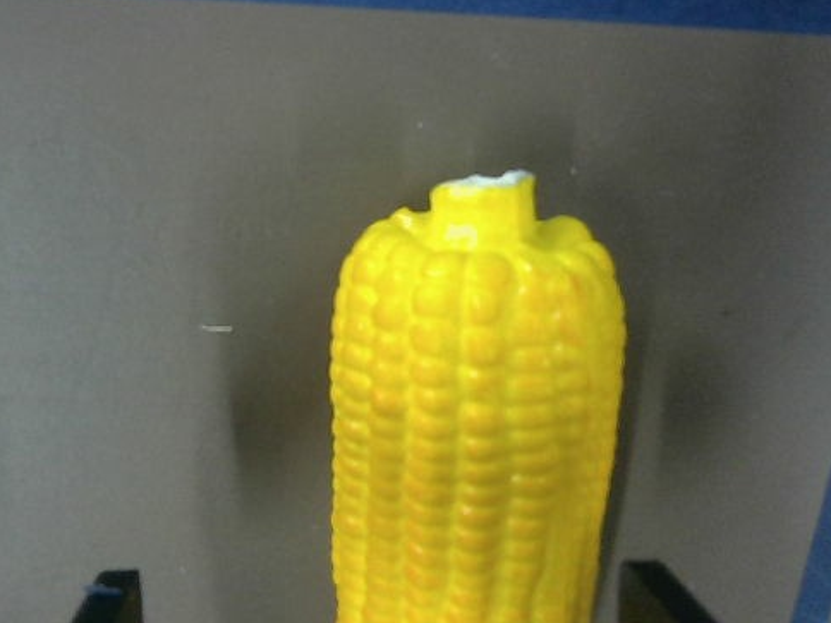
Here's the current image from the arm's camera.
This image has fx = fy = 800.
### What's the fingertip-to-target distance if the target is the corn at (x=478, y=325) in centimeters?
I estimate 6.6 cm.

